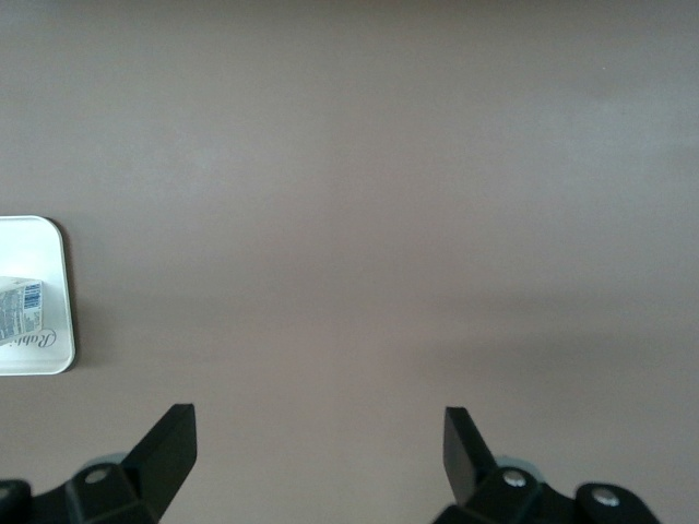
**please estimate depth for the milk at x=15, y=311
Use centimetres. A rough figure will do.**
around 54 centimetres

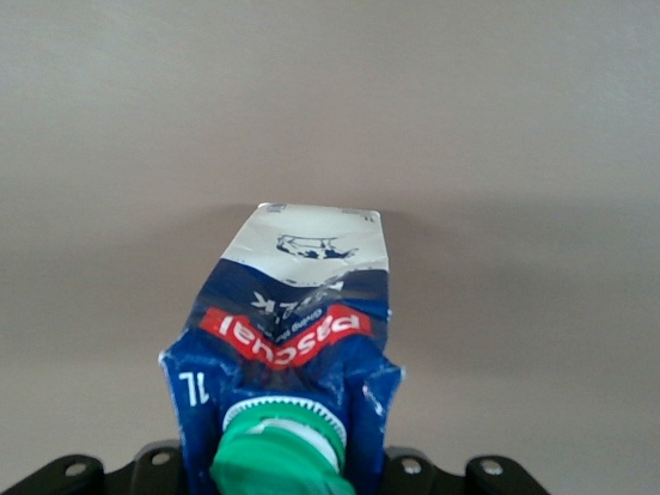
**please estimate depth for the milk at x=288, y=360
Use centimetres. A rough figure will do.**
around 12 centimetres

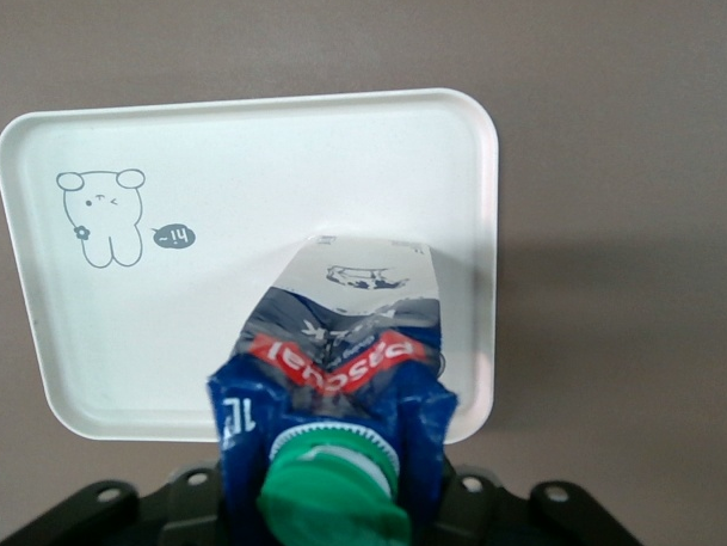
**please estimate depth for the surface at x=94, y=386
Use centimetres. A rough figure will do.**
around 33 centimetres

